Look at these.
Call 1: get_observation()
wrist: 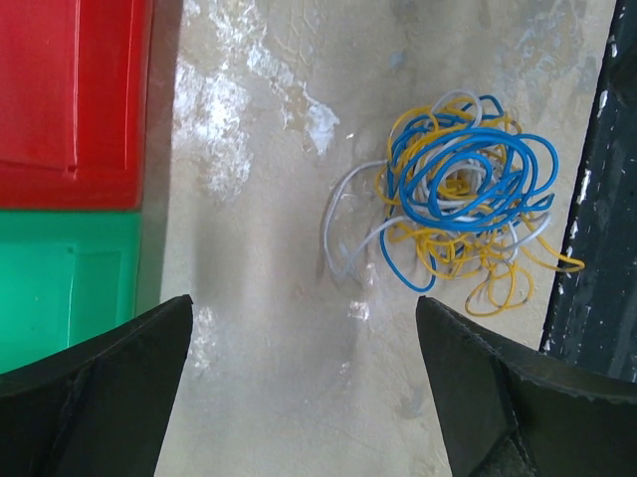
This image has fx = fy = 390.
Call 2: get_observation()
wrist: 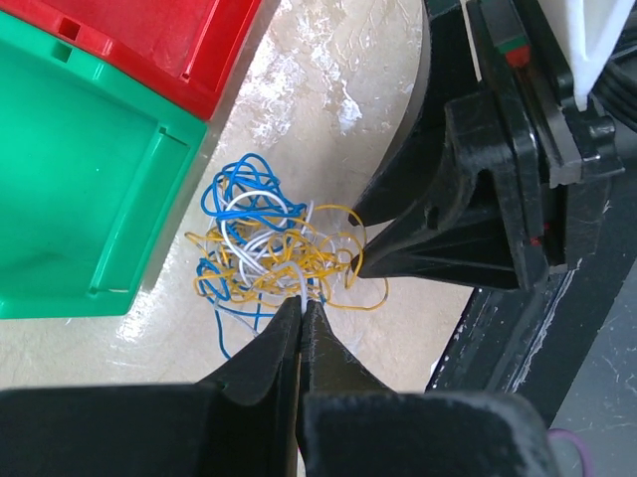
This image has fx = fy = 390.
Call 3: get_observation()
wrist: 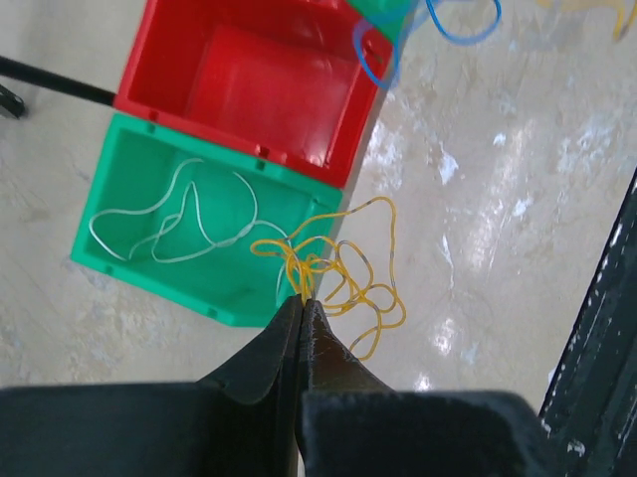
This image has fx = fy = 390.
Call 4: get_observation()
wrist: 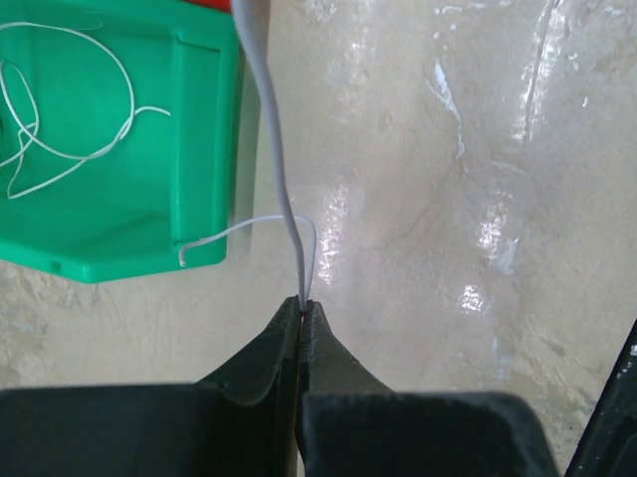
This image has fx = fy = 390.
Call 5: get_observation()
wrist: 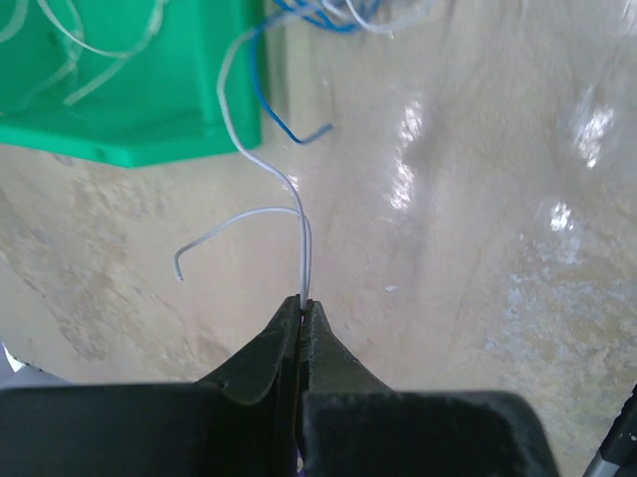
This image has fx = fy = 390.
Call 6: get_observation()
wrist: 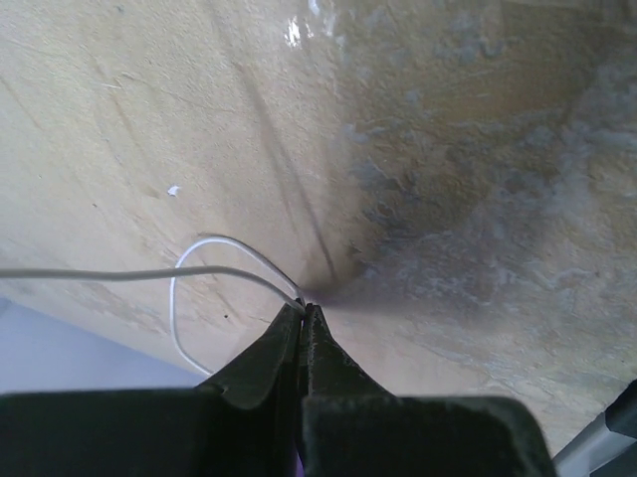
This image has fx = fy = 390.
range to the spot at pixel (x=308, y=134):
8 cm.
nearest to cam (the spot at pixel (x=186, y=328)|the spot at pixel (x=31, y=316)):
The spot at pixel (x=186, y=328).
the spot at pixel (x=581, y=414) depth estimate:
14 cm.
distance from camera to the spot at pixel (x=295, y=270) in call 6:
14 cm.
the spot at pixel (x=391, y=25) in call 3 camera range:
29 cm.
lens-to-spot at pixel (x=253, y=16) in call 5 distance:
18 cm.
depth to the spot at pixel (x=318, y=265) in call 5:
26 cm.
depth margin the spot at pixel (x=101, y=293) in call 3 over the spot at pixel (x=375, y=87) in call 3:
8 cm.
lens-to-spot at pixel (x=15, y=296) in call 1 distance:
18 cm.
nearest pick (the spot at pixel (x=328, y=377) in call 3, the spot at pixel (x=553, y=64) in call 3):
The spot at pixel (x=328, y=377) in call 3.
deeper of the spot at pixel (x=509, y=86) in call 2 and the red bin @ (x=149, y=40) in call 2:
The red bin @ (x=149, y=40) in call 2.
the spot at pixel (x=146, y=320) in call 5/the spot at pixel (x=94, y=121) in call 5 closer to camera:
The spot at pixel (x=94, y=121) in call 5.
